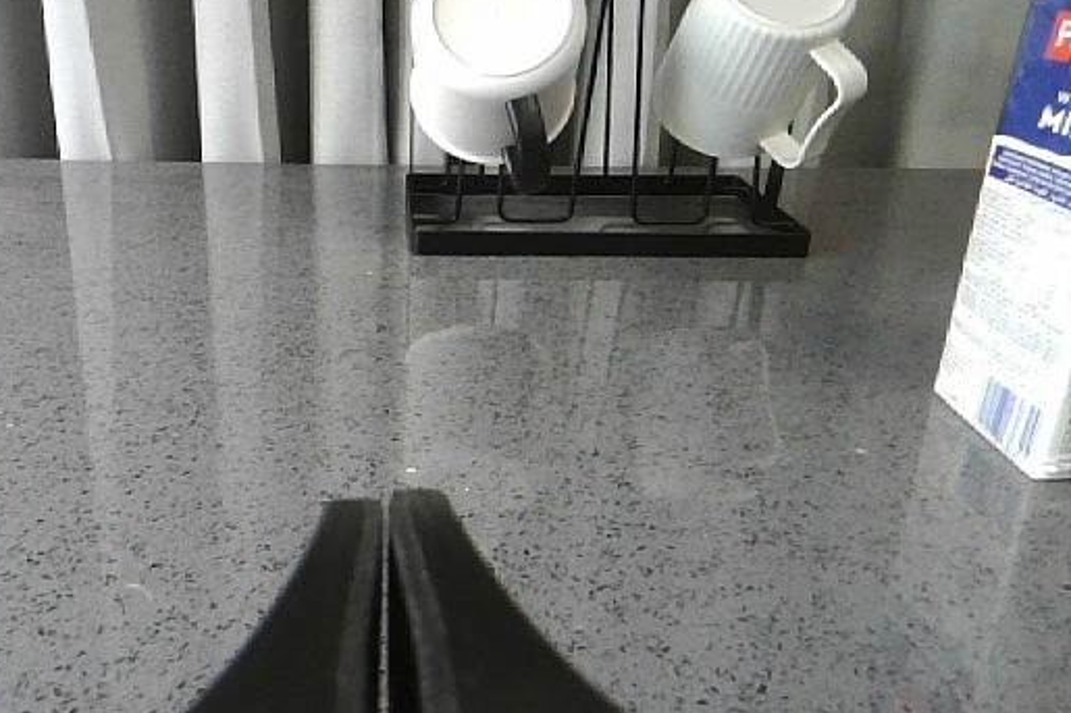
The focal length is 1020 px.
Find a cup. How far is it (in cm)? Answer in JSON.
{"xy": [772, 3], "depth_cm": 50.6}
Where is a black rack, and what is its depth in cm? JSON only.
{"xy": [468, 206], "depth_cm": 65.5}
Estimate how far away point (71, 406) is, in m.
0.40
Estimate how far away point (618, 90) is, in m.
0.68
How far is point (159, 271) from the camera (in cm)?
54.5
